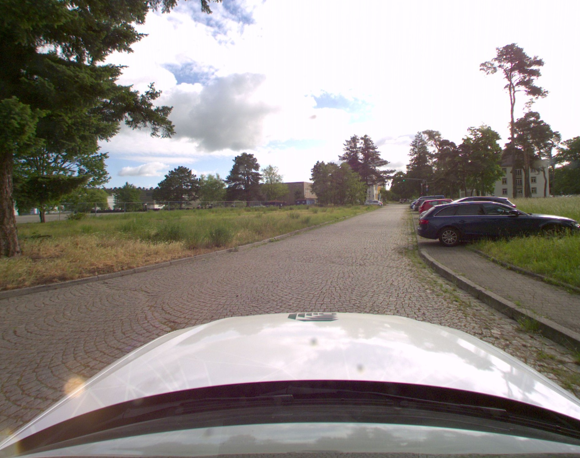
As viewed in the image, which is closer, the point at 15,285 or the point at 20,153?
the point at 15,285

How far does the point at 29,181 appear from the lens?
8336mm

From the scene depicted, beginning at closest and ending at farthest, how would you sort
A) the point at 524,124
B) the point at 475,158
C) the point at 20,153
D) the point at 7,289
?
the point at 7,289 < the point at 20,153 < the point at 524,124 < the point at 475,158

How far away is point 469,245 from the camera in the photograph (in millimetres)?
8748

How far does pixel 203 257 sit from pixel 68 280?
338 centimetres

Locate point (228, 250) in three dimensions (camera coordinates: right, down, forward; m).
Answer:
(-2.06, 0.69, 10.51)

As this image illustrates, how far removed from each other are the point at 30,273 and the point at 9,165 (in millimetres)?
2794

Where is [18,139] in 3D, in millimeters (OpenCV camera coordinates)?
(-5564, -1839, 6364)

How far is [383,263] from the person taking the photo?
7333mm

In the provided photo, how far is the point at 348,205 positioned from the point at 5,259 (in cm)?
5581

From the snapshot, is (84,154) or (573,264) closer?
(573,264)

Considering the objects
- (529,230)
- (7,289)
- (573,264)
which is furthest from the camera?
(529,230)

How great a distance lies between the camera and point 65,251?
8771mm

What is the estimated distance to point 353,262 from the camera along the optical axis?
24.8 ft

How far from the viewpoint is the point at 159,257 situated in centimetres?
878

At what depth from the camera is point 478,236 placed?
9.12 metres

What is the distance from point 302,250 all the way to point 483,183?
75.7m

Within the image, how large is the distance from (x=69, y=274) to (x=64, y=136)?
11.3 feet

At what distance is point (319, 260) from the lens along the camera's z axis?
25.9ft

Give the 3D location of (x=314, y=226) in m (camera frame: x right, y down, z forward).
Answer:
(1.70, -0.20, 19.28)

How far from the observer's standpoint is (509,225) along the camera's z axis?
8.73m

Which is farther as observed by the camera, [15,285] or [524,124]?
[524,124]

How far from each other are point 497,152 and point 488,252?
7649 centimetres
